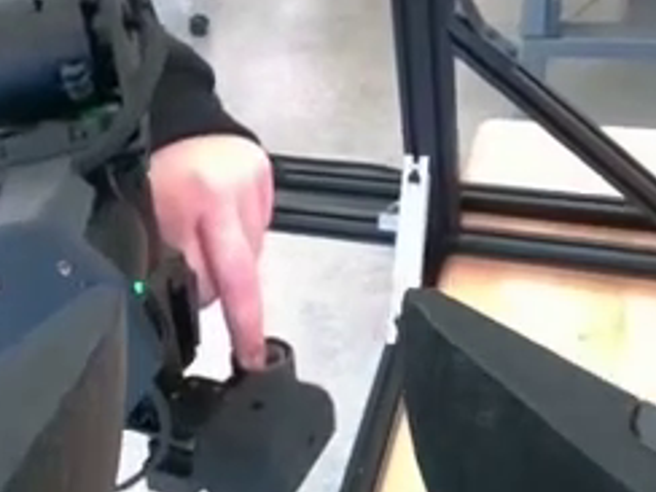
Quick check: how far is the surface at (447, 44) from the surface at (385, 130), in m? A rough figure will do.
roughly 1.64 meters
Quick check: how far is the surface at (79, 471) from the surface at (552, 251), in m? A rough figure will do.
roughly 0.71 meters
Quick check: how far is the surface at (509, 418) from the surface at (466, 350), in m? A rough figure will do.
roughly 0.01 meters
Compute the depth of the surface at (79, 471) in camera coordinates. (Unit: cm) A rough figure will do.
Close to 8 centimeters.
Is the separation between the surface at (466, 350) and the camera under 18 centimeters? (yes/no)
Yes
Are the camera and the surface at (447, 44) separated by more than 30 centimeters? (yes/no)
Yes
